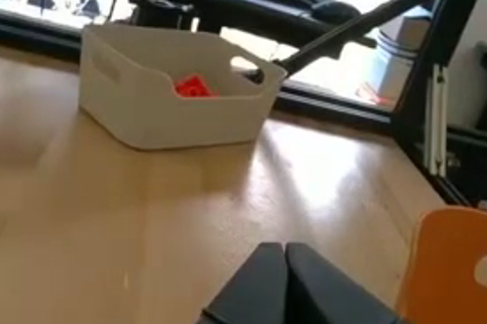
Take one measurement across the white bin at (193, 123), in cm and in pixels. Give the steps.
Actual span ≈ 20.5 cm
Opposite edges: (80, 82), (272, 100)
Span in pixels = √((272 - 80)² + (100 - 82)²) = 193 px
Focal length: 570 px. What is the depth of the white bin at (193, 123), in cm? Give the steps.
Depth = focal length × actual span / span in pixels = 570 × 20.5 / 193 = 60.5 cm
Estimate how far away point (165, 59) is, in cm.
68.1
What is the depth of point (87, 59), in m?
0.582
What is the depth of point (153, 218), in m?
0.458
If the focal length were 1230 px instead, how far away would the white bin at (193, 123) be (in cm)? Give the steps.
Depth = focal length × actual span / span in pixels = 1230 × 20.5 / 193 = 130.6 cm
